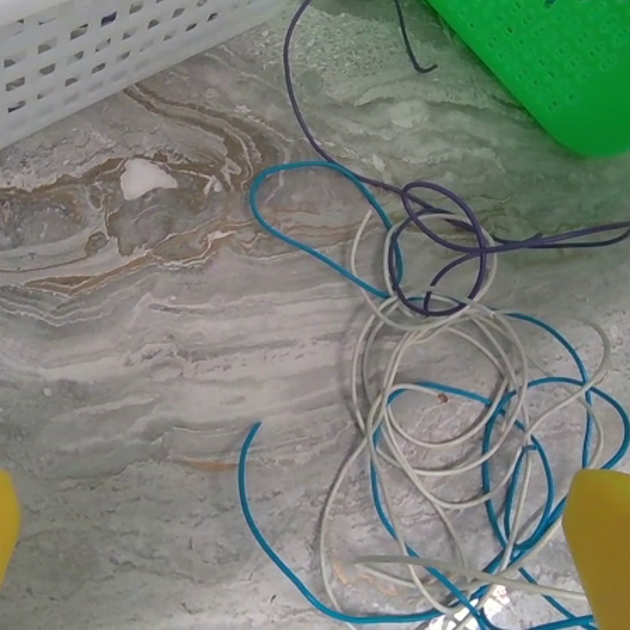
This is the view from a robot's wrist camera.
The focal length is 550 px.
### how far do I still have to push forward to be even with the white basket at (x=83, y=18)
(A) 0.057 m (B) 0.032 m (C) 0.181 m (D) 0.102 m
D

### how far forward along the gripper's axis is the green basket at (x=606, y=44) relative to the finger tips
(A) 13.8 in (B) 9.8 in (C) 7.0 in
C

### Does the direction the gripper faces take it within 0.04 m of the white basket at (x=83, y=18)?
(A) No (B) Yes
A

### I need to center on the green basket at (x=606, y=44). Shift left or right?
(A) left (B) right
B

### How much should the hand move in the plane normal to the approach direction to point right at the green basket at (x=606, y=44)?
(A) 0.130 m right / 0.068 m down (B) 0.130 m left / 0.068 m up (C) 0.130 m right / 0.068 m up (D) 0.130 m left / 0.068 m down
C

